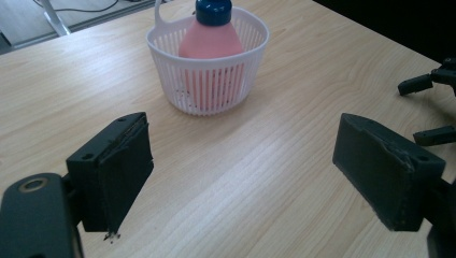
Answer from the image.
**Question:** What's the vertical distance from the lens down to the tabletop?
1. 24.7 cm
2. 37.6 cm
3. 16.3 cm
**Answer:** 1

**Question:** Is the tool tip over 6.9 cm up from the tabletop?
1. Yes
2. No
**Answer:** 1

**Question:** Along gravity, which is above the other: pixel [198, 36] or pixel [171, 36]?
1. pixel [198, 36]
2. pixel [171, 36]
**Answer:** 1

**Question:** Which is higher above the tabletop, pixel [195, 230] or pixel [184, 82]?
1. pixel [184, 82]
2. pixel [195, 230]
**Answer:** 1

